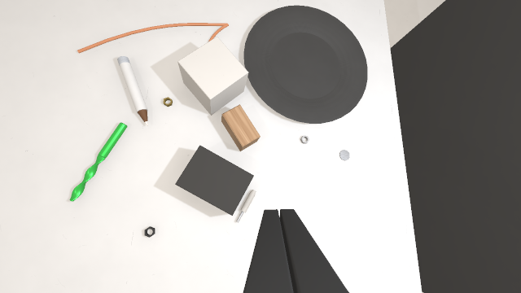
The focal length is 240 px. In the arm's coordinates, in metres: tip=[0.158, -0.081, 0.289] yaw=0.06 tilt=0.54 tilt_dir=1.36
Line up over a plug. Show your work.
Plug: pixel (247, 203)
Going straight down, the gripper lands at: (236, 204)
Error right in the image ≈ 0.019 m
Error up in the image ≈ 0.000 m
Image right, in the arm's axes = (cos(yaw), sin(yaw)) = (cos(0.06), sin(0.06)) = (0.998, 0.060)
Image up, in the arm's axes = (-sin(yaw), cos(yaw)) = (-0.060, 0.998)
Move = error right × image right + error up × image up = 0.019 × (0.998, 0.060) + 0.000 × (-0.060, 0.998) = (0.019, 0.001) m
Target = tip + move = (0.158, -0.081) + (0.019, 0.001) = (0.177, -0.080) m
Length of the move = √(0.019² + 0.001²) = 0.019 m
Lined up to begin with (within 0.02 m)? 0.019 < 0.02, so yes
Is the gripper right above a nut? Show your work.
Nut: pixel (153, 231)
Going straight down, the gripper lands at: (236, 204)
Error right in the image ≈ -0.116 m
Error up in the image ≈ -0.036 m
Image right, in the arm's axes = (cos(yaw), sin(yaw)) = (cos(0.06), sin(0.06)) = (0.998, 0.060)
Image up, in the arm's axes = (-sin(yaw), cos(yaw)) = (-0.060, 0.998)
Move = error right × image right + error up × image up = -0.116 × (0.998, 0.060) + (-0.036) × (-0.060, 0.998) = (-0.114, -0.043) m
Target = tip + move = (0.158, -0.081) + (-0.114, -0.043) = (0.044, -0.124) m
Length of the move = √((-0.114)² + (-0.043)²) = 0.122 m
Lined up (within 0.02 m)? 0.122 ≥ 0.02, so no
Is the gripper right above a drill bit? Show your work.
Drill bit: pixel (99, 159)
Going straight down, the gripper lands at: (236, 204)
Error right in the image ≈ -0.197 m
Error up in the image ≈ 0.066 m
Image right, in the arm's axes = (cos(yaw), sin(yaw)) = (cos(0.06), sin(0.06)) = (0.998, 0.060)
Image up, in the arm's axes = (-sin(yaw), cos(yaw)) = (-0.060, 0.998)
Move = error right × image right + error up × image up = -0.197 × (0.998, 0.060) + 0.066 × (-0.060, 0.998) = (-0.201, 0.054) m
Target = tip + move = (0.158, -0.081) + (-0.201, 0.054) = (-0.043, -0.027) m
Length of the move = √((-0.201)² + 0.054²) = 0.208 m
Lined up (within 0.02 m)? 0.208 ≥ 0.02, so no
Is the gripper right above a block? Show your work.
Block: pixel (239, 128)
Going straight down, the gripper lands at: (236, 204)
Error right in the image ≈ 0.005 m
Error up in the image ≈ 0.113 m
Image right, in the arm's axes = (cos(yaw), sin(yaw)) = (cos(0.06), sin(0.06)) = (0.998, 0.060)
Image up, in the arm's axes = (-sin(yaw), cos(yaw)) = (-0.060, 0.998)
Move = error right × image right + error up × image up = 0.005 × (0.998, 0.060) + 0.113 × (-0.060, 0.998) = (-0.002, 0.113) m
Target = tip + move = (0.158, -0.081) + (-0.002, 0.113) = (0.156, 0.032) m
Length of the move = √((-0.002)² + 0.113²) = 0.113 m
Lined up (within 0.02 m)? 0.113 ≥ 0.02, so no
